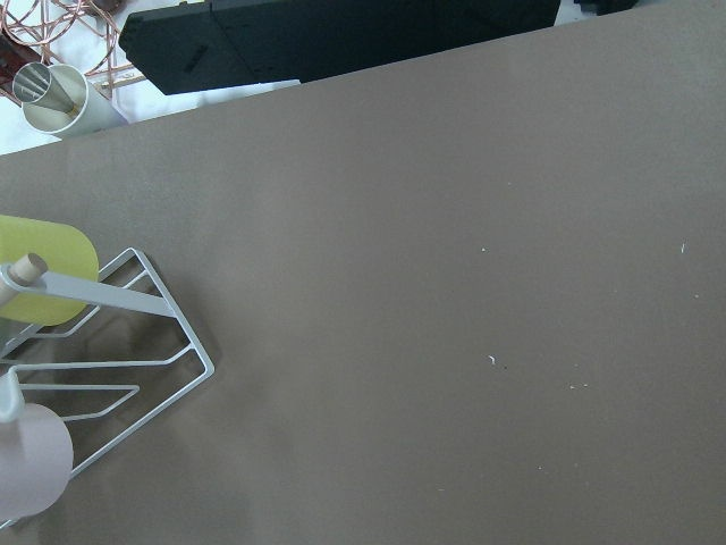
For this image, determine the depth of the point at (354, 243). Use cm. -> 44.1 centimeters
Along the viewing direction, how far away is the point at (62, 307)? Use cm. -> 36.9 centimeters
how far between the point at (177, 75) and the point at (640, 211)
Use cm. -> 44.9 centimeters
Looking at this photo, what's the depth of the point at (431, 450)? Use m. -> 0.403 meters
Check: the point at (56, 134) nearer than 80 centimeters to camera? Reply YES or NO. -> YES
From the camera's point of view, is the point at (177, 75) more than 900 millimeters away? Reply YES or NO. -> NO
